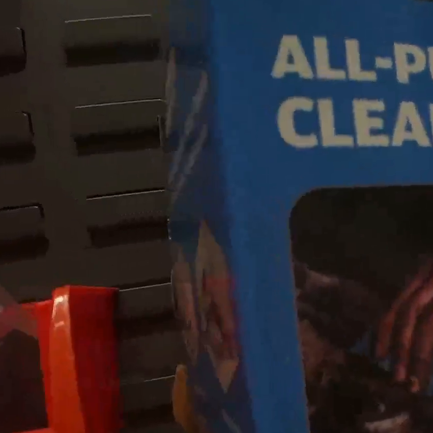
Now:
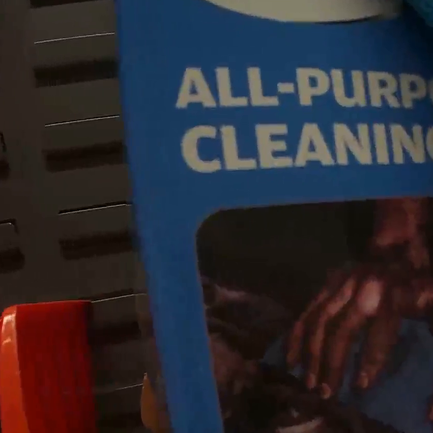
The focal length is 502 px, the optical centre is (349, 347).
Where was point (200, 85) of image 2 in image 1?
[297, 54]
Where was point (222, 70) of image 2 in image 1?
[320, 40]
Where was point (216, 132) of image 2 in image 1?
[313, 105]
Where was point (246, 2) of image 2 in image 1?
out of view
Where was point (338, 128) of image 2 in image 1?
out of view
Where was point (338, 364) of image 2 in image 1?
[428, 357]
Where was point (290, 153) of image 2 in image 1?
[387, 132]
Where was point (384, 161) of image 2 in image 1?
out of view
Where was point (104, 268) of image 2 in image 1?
[132, 256]
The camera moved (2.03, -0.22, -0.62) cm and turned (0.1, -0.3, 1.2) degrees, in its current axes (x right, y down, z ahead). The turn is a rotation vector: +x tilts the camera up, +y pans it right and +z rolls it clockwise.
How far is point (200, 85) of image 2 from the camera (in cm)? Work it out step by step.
Same point in image 1: (297, 54)
Lens distortion: too large to triangulate
Depth ≈ 10.0 cm
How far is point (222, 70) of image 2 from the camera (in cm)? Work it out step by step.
Same point in image 1: (320, 40)
Lens distortion: too large to triangulate
Depth ≈ 10.1 cm
